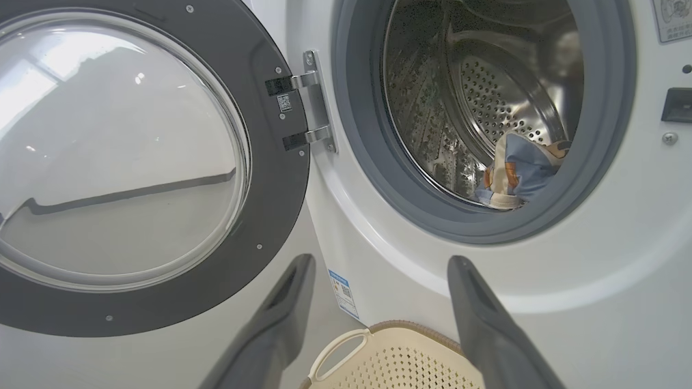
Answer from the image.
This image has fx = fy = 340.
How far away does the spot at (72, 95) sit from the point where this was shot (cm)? 37.9
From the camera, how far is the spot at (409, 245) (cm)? 47.7
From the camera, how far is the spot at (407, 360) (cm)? 51.9
